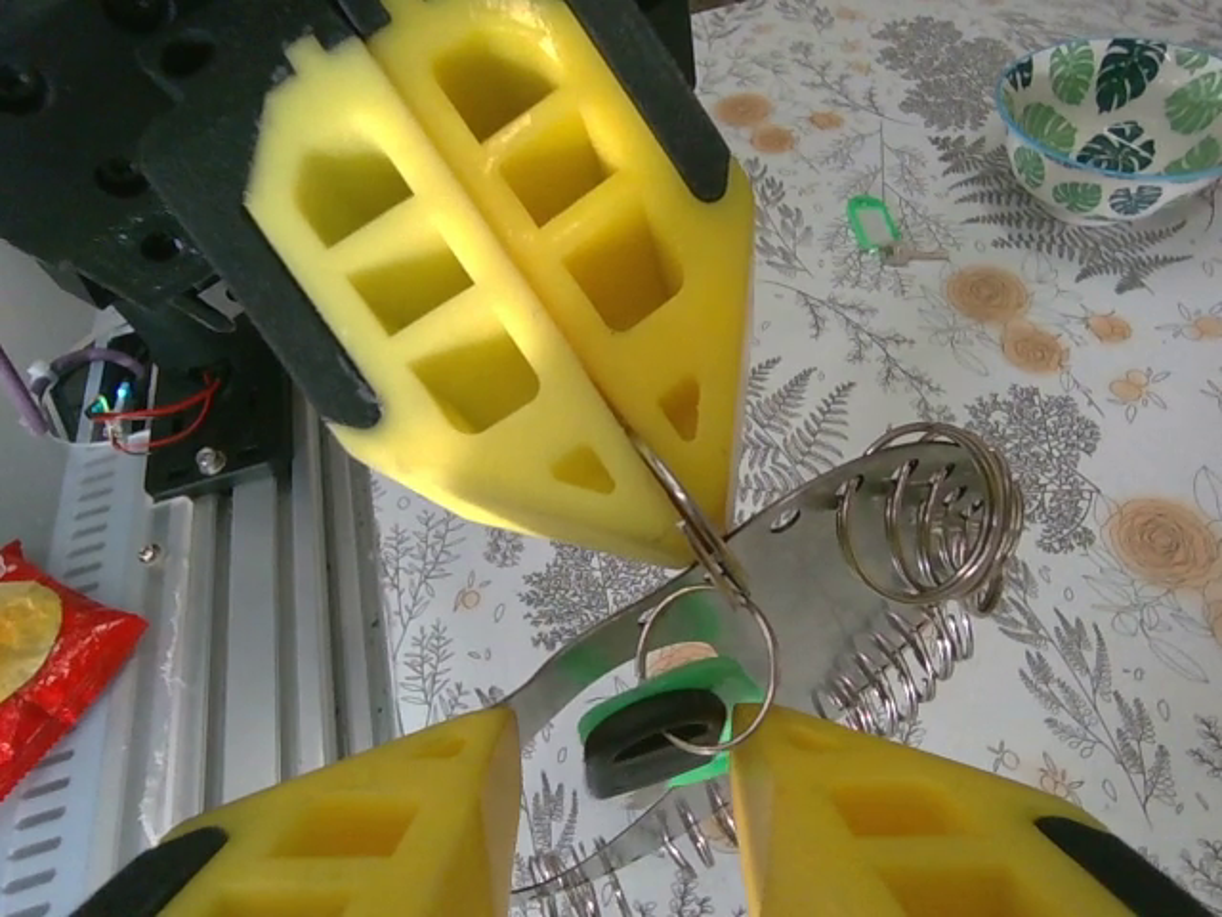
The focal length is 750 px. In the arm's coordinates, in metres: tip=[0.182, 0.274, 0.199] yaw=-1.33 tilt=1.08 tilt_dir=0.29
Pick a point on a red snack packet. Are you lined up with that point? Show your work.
Red snack packet: at (96, 640)
Going straight down, the gripper lands at: (626, 742)
Offset right in the picture ~ -0.233 m
Offset up in the picture ~ 0.096 m
Picture right, in the arm's axes = (cos(yaw), sin(yaw)) = (cos(-1.33), sin(-1.33)) = (0.238, -0.971)
Picture up, in the arm's axes = (-sin(yaw), cos(yaw)) = (0.971, 0.238)
Move = offset right * picture right + offset up * picture up = -0.233 * (0.238, -0.971) + 0.096 * (0.971, 0.238) = (0.038, 0.249) m
New position = tip + move = (0.182, 0.274) + (0.038, 0.249) = (0.220, 0.523) m
Length of the move = sqrt(0.038**2 + 0.249**2) = 0.252 m
Lined up (within 0.02 m)? 0.252 >= 0.02, so no
